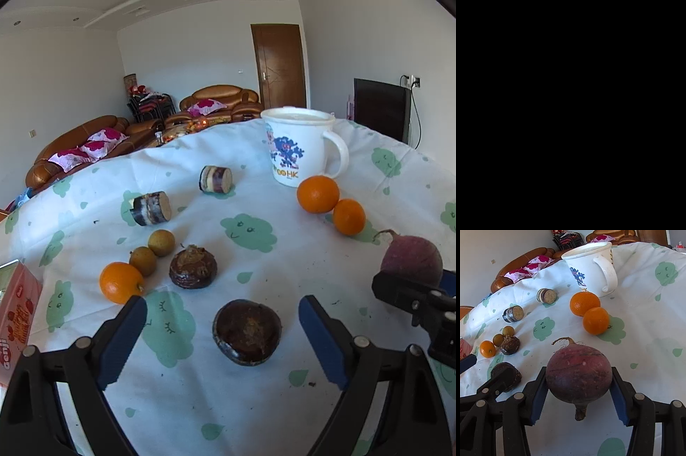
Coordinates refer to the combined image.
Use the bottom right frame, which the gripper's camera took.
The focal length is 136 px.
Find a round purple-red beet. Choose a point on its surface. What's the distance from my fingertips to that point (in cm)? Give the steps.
Where the fingertips would meet: at (579, 372), depth: about 12.9 cm
Round purple-red beet: at (578, 377), depth: about 8.5 cm
Ahead = object depth - fingertip depth = 8.5 - 12.9 = -4.4 cm
Right of the fingertips: about -0.1 cm
Down from the fingertips: about -0.9 cm
Distance = sqrt(ahead^2 + right^2 + down^2) = sqrt((-4.4)^2 + (-0.1)^2 + (-0.9)^2) = 4.5 cm
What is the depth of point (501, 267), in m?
2.383
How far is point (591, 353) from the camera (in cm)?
9.6
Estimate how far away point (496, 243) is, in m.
2.106
